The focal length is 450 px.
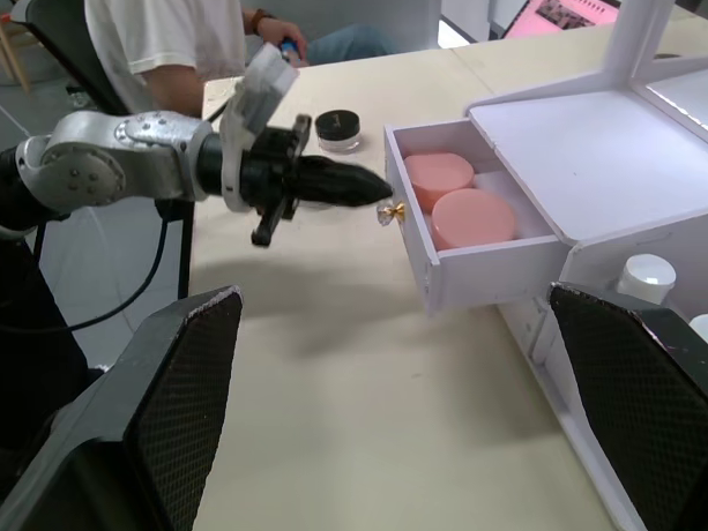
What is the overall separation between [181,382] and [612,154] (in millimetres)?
305

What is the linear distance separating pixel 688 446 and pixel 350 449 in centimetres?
25.8

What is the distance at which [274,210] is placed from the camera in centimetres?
32.3

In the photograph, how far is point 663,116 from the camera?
0.312m

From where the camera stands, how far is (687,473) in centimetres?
6.2

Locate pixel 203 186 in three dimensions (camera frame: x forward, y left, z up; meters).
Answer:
(0.339, 0.112, 0.059)

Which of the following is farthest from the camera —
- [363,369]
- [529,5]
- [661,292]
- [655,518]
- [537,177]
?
[529,5]

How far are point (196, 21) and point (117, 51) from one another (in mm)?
156

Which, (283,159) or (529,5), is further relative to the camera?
(529,5)

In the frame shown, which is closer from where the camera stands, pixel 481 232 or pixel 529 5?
pixel 481 232

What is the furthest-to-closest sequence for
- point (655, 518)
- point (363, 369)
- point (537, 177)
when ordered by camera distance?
point (363, 369) > point (537, 177) > point (655, 518)

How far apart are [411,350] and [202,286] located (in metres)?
0.191

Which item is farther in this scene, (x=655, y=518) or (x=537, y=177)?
(x=537, y=177)

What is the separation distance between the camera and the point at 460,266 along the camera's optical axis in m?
0.250

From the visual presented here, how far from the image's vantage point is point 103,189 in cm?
32.7

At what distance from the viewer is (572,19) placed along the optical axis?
3.430 feet

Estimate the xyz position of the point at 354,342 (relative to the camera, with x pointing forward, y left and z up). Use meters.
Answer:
(0.354, 0.000, -0.059)

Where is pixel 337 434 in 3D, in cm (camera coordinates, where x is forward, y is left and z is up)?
(30.4, 1.1, -11.3)

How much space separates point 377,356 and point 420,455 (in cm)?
7.9

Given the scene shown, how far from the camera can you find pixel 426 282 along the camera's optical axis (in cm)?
26.3

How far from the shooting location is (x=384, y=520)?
267mm

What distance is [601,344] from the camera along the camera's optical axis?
3.28 inches

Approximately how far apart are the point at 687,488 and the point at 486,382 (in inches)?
10.61
